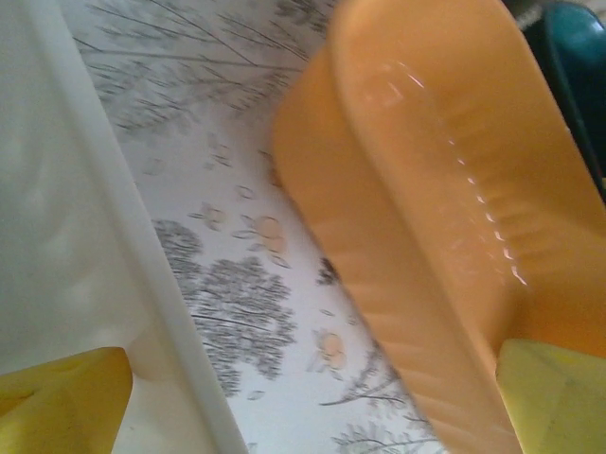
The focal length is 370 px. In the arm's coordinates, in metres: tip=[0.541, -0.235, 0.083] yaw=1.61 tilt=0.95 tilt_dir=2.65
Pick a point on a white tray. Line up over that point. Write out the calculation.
White tray: at (57, 236)
Spot straight below the gripper: (228, 359)
Gap right in the image ≈ -0.061 m
Gap up in the image ≈ 0.036 m
Image right, in the arm's axes = (cos(yaw), sin(yaw)) = (cos(1.61), sin(1.61)) = (-0.039, 0.999)
Image up, in the arm's axes = (-sin(yaw), cos(yaw)) = (-0.999, -0.039)
Move = gap right × image right + gap up × image up = -0.061 × (-0.039, 0.999) + 0.036 × (-0.999, -0.039) = (-0.034, -0.062) m
New position = tip + move = (0.541, -0.235) + (-0.034, -0.062) = (0.507, -0.297) m
Length of the move = √((-0.034)² + (-0.062)²) = 0.071 m
Lined up to begin with (within 0.02 m)? 0.071 ≥ 0.02, so no
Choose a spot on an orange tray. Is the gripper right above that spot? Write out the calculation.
Orange tray: at (445, 189)
Spot straight below the gripper: (228, 359)
Gap right in the image ≈ 0.137 m
Gap up in the image ≈ 0.100 m
Image right, in the arm's axes = (cos(yaw), sin(yaw)) = (cos(1.61), sin(1.61)) = (-0.039, 0.999)
Image up, in the arm's axes = (-sin(yaw), cos(yaw)) = (-0.999, -0.039)
Move = gap right × image right + gap up × image up = 0.137 × (-0.039, 0.999) + 0.100 × (-0.999, -0.039) = (-0.105, 0.133) m
New position = tip + move = (0.541, -0.235) + (-0.105, 0.133) = (0.436, -0.102) m
Length of the move = √((-0.105)² + 0.133²) = 0.169 m
Lined up (within 0.02 m)? 0.169 ≥ 0.02, so no
